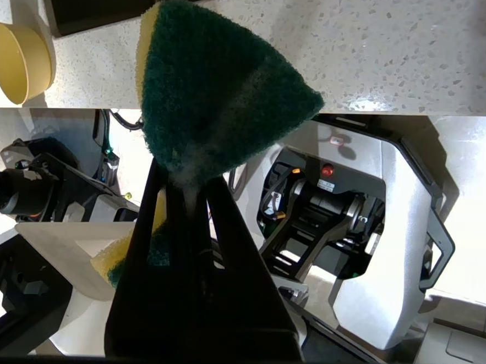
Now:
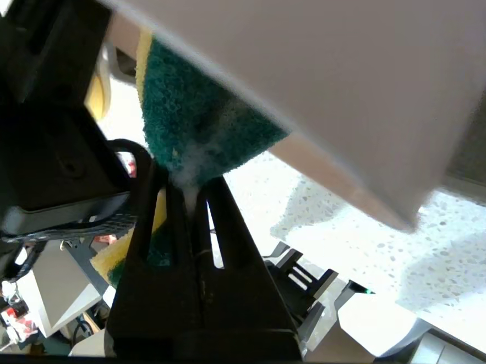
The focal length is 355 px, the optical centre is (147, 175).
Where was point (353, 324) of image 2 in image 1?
[351, 316]
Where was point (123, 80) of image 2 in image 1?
[61, 37]
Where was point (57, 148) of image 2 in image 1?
out of view
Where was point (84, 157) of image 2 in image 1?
out of view
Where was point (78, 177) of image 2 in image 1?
out of view
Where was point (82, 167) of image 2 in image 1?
out of view
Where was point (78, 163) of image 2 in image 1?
out of view
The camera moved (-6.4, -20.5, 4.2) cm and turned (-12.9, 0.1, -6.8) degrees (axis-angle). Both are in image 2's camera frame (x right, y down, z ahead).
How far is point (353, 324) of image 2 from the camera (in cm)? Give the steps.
In image 1: (351, 316)
Lens distortion: small
With the camera's turn undone = (351, 316) rotated by (12.9, -0.1, 6.8) degrees = (324, 251)
Parallax in y = 251 − 324 = -73 px
Pixels from centre = 251 − 175 = 76 px
Depth = (focal length × move down − pixels from centre × move ahead) ÷ parallax = (355 × (-20.5) − 76 × 4.2) ÷ (-73) = (-7277.5 − 319.2) ÷ (-73) = -7596.7 ÷ (-73) = 104.1 cm
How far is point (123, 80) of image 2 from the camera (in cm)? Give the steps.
In image 1: (61, 37)
Lens distortion: small
With the camera's turn undone = (61, 37) rotated by (12.9, -0.1, 6.8) degrees = (73, -77)
Parallax in y = -77 − 80 = -157 px
Pixels from centre = -77 − 175 = -252 px
Depth = (focal length × move down − pixels from centre × move ahead) ÷ parallax = (355 × (-20.5) − (-252) × 4.2) ÷ (-157) = (-7277.5 − (-1058.4)) ÷ (-157) = -6219.1 ÷ (-157) = 39.6 cm
